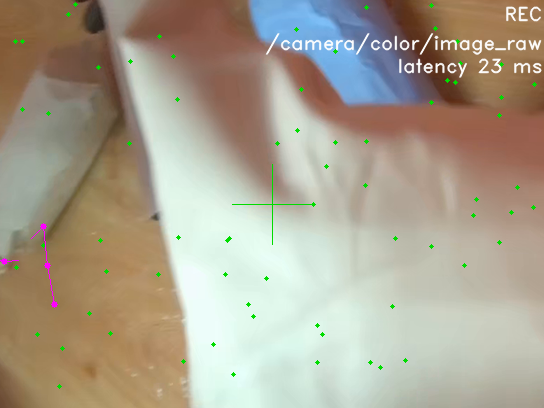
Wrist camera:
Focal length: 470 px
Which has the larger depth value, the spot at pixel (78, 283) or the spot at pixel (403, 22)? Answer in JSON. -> {"answer": "spot at pixel (78, 283)"}
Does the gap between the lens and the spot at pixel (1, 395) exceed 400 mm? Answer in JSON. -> {"answer": true}
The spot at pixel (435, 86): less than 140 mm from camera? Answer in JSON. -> {"answer": false}
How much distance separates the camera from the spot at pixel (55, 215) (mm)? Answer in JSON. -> {"answer_mm": 483}
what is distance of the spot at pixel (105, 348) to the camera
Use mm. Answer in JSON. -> {"answer_mm": 442}
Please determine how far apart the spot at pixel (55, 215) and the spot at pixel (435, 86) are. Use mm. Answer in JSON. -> {"answer_mm": 363}
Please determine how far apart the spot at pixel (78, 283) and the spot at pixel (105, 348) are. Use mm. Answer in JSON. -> {"answer_mm": 63}
